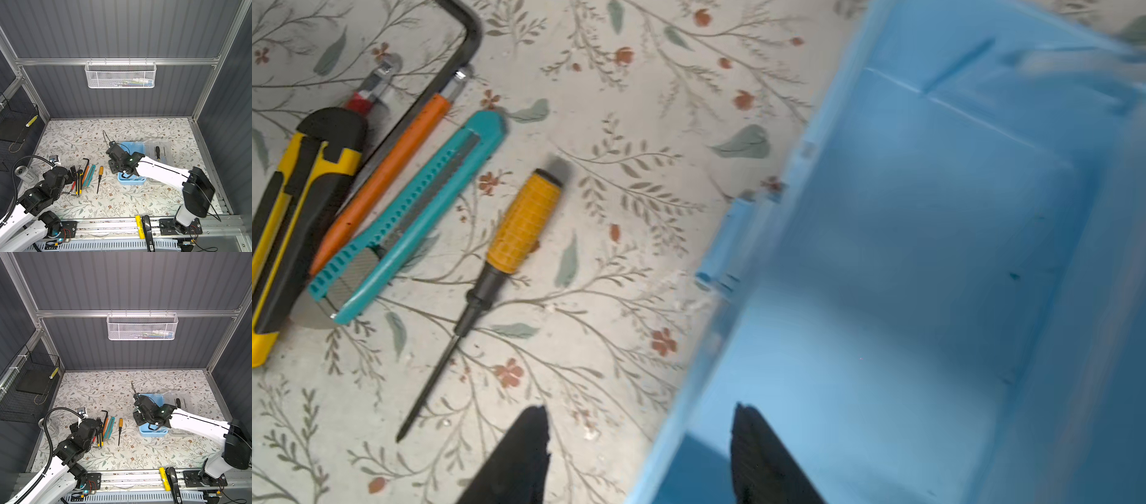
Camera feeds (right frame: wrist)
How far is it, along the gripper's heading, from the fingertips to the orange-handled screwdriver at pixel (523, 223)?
13.4 cm.
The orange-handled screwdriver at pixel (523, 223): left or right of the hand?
Left.
